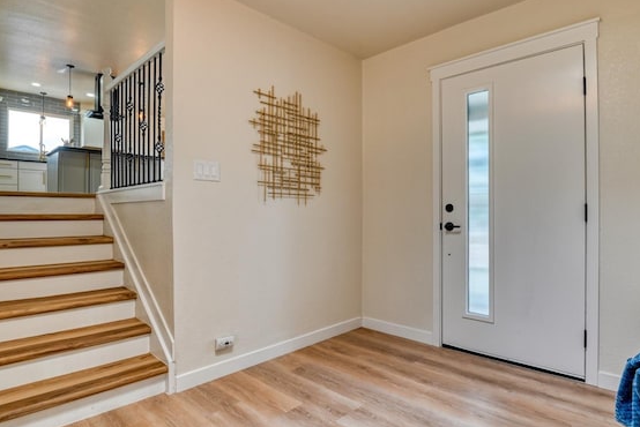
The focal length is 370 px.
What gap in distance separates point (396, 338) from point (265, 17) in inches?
108

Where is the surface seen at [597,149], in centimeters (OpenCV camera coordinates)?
(167, -39, 226)

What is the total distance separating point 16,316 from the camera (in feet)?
6.51

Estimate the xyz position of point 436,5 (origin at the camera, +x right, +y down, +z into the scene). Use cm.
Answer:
(80, -143, 257)

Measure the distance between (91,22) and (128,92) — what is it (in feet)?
3.28

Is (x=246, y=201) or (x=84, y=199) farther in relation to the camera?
(x=84, y=199)

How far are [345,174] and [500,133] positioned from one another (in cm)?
128

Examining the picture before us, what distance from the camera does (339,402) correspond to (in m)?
2.07

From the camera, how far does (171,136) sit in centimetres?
220

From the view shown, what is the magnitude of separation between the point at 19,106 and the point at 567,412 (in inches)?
318

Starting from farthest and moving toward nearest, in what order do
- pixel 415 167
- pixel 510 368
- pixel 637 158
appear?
pixel 415 167 > pixel 510 368 > pixel 637 158

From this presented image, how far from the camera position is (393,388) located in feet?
7.32

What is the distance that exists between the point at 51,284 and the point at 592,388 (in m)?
3.38

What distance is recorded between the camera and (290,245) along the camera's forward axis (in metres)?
2.88

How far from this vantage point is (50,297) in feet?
7.54

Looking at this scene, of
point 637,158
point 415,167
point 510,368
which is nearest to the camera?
point 637,158

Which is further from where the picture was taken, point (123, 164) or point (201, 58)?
point (123, 164)

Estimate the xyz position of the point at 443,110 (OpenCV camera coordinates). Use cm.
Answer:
(96, -81, 291)

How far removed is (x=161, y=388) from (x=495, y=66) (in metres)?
3.05

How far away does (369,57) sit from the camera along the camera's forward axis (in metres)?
3.43

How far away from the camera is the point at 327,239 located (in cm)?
318

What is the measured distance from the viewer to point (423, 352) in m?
2.82
